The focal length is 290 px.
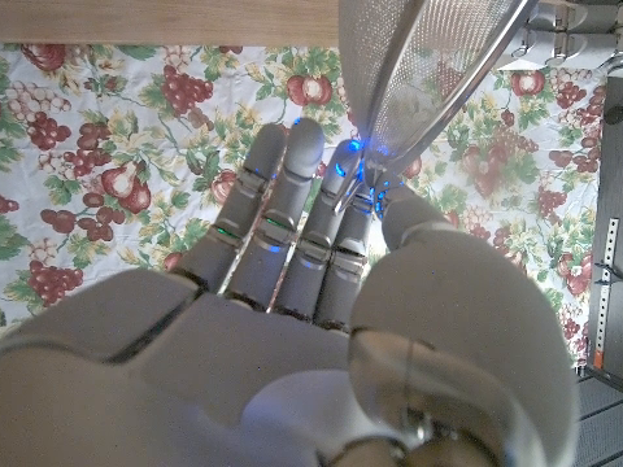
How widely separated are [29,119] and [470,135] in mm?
887

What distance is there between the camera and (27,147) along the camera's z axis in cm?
54.2

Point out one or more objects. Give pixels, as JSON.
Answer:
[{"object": "rim wire", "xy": [447, 96]}]

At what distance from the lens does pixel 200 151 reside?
58.7 centimetres

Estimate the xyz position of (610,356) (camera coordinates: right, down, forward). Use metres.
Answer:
(1.815, 0.688, 1.628)

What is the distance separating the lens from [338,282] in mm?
120

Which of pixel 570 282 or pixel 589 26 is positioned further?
pixel 570 282

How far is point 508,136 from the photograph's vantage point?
0.716 m

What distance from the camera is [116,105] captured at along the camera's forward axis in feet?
1.821

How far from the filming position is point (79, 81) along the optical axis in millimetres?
541

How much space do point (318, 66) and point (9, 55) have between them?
1.713 feet

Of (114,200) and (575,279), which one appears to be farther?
(575,279)

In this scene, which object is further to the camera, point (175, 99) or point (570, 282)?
point (570, 282)

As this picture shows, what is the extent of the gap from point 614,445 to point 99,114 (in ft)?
7.394

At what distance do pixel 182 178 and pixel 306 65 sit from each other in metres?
0.326

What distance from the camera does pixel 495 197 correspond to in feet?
2.346

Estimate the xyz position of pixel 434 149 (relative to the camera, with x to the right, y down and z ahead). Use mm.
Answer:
(290, -180, 670)

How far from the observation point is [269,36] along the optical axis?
0.550 metres
